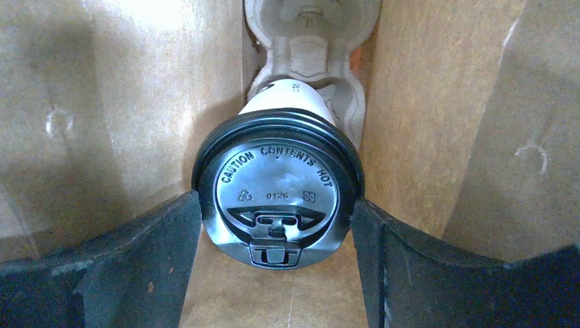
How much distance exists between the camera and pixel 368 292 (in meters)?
0.12

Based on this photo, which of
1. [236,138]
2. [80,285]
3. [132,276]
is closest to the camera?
[80,285]

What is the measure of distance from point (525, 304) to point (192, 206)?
0.12m

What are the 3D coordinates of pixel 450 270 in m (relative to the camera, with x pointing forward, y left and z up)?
(0.057, -0.031, -0.020)

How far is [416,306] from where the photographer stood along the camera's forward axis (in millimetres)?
72

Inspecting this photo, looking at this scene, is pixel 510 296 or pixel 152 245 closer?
pixel 510 296

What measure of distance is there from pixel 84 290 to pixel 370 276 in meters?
0.09

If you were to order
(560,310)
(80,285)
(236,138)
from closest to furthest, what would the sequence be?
(560,310)
(80,285)
(236,138)

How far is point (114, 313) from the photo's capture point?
7.4 cm

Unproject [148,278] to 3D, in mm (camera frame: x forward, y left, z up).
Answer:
(92, 44, -36)

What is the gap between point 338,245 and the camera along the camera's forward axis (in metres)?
0.15

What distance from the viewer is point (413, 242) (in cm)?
8.4

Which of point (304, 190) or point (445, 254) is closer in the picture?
point (445, 254)

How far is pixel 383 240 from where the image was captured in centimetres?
9.7

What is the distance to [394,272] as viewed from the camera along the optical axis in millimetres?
86

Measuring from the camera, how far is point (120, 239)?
86 millimetres

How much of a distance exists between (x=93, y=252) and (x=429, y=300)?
81 millimetres

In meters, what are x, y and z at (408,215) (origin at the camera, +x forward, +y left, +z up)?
(0.159, -0.063, -0.027)

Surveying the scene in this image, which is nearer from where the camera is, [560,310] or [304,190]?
[560,310]

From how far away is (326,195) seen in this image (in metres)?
0.14

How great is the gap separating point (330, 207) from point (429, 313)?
7.8 cm

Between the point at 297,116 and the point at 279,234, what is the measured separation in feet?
0.20

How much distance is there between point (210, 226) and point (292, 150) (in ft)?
0.19
